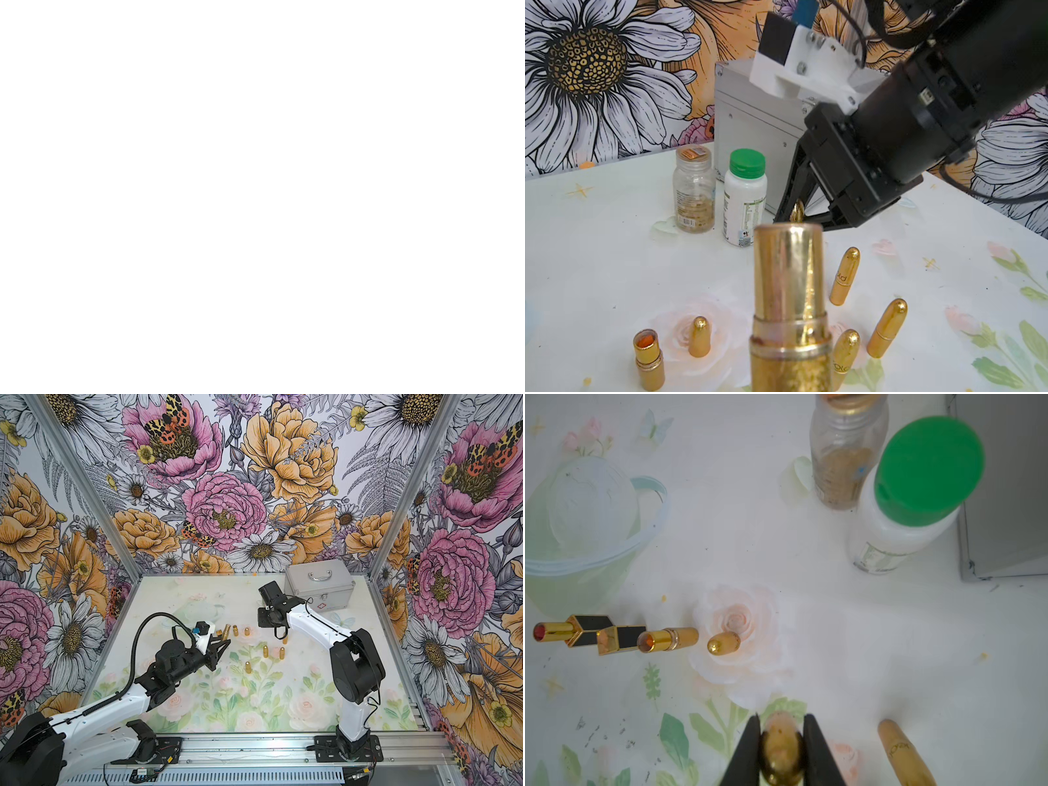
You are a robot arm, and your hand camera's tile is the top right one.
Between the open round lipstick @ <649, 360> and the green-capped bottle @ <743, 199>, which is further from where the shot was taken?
The green-capped bottle
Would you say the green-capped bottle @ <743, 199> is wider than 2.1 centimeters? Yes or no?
Yes
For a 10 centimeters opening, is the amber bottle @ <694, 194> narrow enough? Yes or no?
Yes
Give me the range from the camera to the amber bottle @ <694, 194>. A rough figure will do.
Approximately 38 centimeters
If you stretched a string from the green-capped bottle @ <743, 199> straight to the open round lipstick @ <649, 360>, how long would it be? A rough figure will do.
Approximately 19 centimeters
